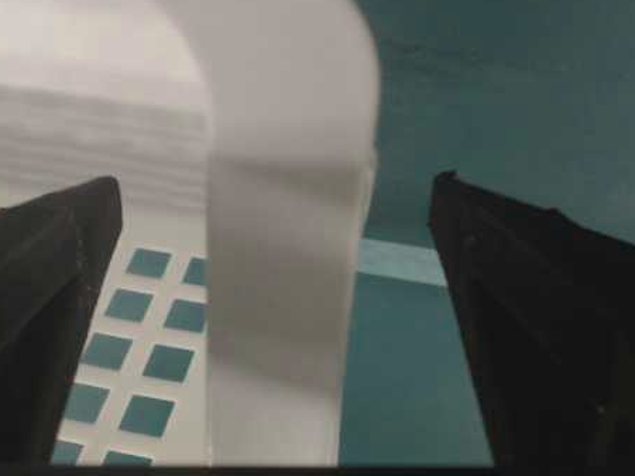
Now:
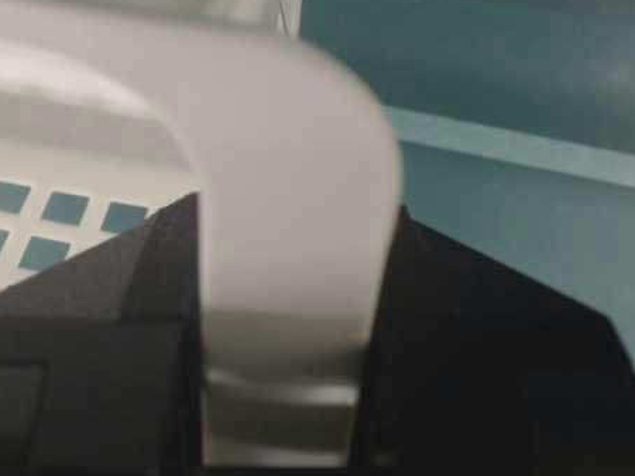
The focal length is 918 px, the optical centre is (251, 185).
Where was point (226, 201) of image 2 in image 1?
moved
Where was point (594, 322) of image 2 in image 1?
on the gripper
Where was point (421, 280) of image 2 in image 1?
on the gripper
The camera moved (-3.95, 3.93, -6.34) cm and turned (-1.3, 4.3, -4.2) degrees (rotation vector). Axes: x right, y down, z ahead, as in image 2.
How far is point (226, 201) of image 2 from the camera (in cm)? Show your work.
In image 1: it moved, so can't triangulate
Depth by eye ≈ 9.5 cm
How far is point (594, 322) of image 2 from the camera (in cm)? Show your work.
In image 1: it moves with the camera, so can't triangulate
Depth by eye ≈ 10.1 cm
